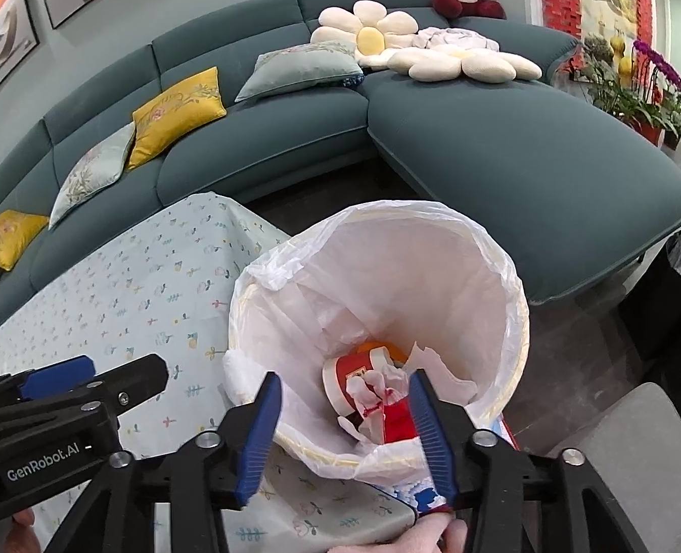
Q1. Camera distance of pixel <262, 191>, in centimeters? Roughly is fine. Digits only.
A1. 98

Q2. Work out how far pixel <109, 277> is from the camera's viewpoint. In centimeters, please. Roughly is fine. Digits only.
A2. 41

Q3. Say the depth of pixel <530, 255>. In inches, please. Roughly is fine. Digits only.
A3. 16

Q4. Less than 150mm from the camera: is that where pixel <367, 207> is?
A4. No

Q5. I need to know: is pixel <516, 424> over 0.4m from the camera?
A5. Yes

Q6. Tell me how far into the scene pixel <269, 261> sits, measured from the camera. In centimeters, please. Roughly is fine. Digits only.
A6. 29

